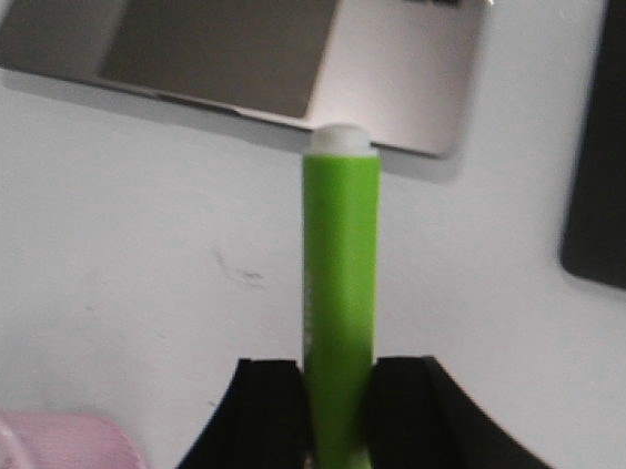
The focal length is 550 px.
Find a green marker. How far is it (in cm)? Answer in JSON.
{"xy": [340, 163], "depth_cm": 9.1}
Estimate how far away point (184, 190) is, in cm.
31.4
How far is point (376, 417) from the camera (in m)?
0.095
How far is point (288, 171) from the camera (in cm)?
31.0
